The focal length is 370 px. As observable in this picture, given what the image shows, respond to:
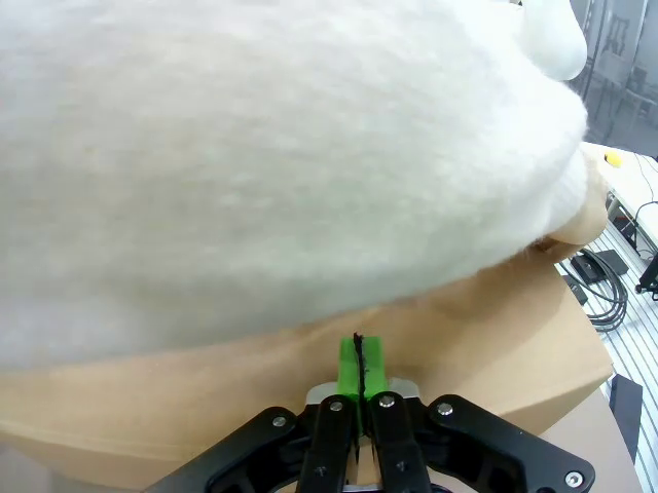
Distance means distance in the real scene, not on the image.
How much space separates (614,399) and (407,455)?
0.526 meters

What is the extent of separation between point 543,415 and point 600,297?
0.518 metres

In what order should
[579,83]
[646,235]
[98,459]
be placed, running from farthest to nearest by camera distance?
[579,83], [646,235], [98,459]

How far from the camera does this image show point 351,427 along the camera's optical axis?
89 millimetres

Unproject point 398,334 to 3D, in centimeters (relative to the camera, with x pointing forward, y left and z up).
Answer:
(17.9, -3.6, -4.1)

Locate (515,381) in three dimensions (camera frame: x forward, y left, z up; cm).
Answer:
(15.9, -9.3, -6.4)

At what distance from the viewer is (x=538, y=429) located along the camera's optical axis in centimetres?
18.4

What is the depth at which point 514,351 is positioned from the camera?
172 mm

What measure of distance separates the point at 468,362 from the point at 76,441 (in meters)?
0.190

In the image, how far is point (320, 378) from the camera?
6.28 inches

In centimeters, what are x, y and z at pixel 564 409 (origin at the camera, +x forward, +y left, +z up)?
(17.2, -14.0, -9.3)

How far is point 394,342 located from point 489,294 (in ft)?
0.228

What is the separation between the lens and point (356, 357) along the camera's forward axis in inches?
5.05

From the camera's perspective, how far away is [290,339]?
0.574 feet

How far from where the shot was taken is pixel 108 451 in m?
0.127

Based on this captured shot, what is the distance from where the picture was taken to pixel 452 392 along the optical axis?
0.509 ft

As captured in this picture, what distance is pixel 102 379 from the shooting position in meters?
0.151

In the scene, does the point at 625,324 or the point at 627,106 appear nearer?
the point at 625,324

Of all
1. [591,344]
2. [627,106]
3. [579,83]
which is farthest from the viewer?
[579,83]

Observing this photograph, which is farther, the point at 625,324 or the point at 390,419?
the point at 625,324

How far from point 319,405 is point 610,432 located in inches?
11.95

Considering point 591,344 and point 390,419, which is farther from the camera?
point 591,344
